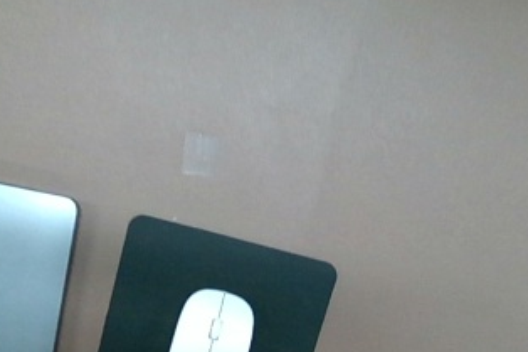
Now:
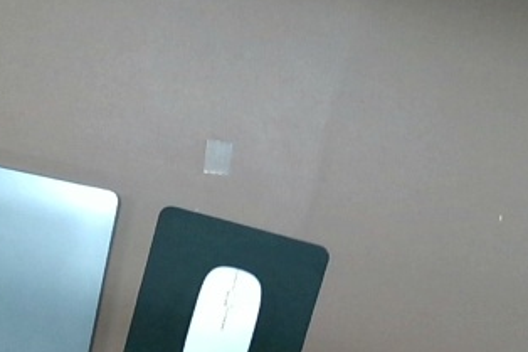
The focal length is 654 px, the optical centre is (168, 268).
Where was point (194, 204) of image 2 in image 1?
[171, 212]
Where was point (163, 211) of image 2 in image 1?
[134, 221]
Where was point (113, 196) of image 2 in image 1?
[71, 204]
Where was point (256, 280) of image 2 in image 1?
[247, 304]
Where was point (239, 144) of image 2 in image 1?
[226, 137]
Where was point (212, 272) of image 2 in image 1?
[194, 294]
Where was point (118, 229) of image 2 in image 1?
[78, 244]
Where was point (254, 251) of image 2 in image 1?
[245, 269]
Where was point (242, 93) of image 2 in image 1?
[229, 74]
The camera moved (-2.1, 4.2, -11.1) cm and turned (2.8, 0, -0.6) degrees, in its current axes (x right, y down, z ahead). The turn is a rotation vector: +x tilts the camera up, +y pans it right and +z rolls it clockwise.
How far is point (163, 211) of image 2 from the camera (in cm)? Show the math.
Same point in image 1: (134, 221)
Lens distortion: small
Without the rotation = (134, 221) rotated by (-2.8, 0, 0.6) degrees = (134, 253)
Shift in y = 253 - 211 = 42 px
Pixels from centre = 253 - 268 = -15 px
Depth = (focal length * move down - pixels from centre * move ahead) / shift = (654 * 4.2 - (-15) * (-11.1)) / 42 = (2746.8 - 166.5) / 42 = 2580.3 / 42 = 61.4 cm
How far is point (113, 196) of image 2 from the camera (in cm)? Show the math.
Same point in image 1: (71, 204)
Lens distortion: small
Without the rotation = (71, 204) rotated by (-2.8, 0, 0.6) degrees = (72, 235)
Shift in x = 72 - 113 = -41 px
Pixels from centre = 72 - 168 = -96 px
Depth = (focal length * move right - pixels from centre * move ahead) / shift = (654 * (-2.1) - (-96) * (-11.1)) / (-41) = (-1373.4 - 1065.6) / (-41) = -2439 / (-41) = 59.5 cm
